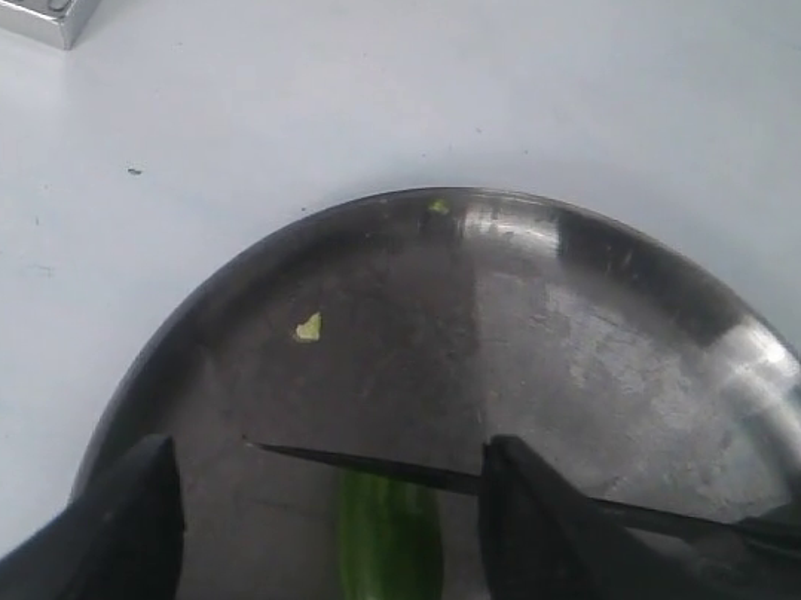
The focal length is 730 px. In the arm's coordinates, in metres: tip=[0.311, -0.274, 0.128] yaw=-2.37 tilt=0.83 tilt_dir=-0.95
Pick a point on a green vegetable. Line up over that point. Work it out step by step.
Green vegetable: at (388, 563)
Spot straight below the gripper: (267, 566)
Error right in the picture ≈ 0.031 m
Error up in the picture ≈ -0.001 m
Picture right, in the arm's axes = (cos(yaw), sin(yaw)) = (cos(-2.37), sin(-2.37)) = (-0.717, -0.697)
Picture up, in the arm's axes = (-sin(yaw), cos(yaw)) = (0.697, -0.717)
Move = error right * picture right + error up * picture up = 0.031 * (-0.717, -0.697) + (-0.001) * (0.697, -0.717) = (-0.023, -0.021) m
Goal = tip + move = (0.311, -0.274) + (-0.023, -0.021) = (0.288, -0.295) m
Distance to move = sqrt((-0.023)^2 + (-0.021)^2) = 0.031 m
Already lined up (within 0.02 m)? 0.031 >= 0.02, so no
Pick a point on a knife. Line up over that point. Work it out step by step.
Knife: at (445, 480)
Spot straight below the gripper: (267, 566)
Error right in the picture ≈ 0.056 m
Error up in the picture ≈ 0.028 m
Picture right, in the arm's axes = (cos(yaw), sin(yaw)) = (cos(-2.37), sin(-2.37)) = (-0.717, -0.697)
Picture up, in the arm's axes = (-sin(yaw), cos(yaw)) = (0.697, -0.717)
Move = error right * picture right + error up * picture up = 0.056 * (-0.717, -0.697) + 0.028 * (0.697, -0.717) = (-0.021, -0.059) m
Goal = tip + move = (0.311, -0.274) + (-0.021, -0.059) = (0.290, -0.333) m
Distance to move = sqrt((-0.021)^2 + (-0.059)^2) = 0.063 m
Already lined up (within 0.02 m)? 0.063 >= 0.02, so no
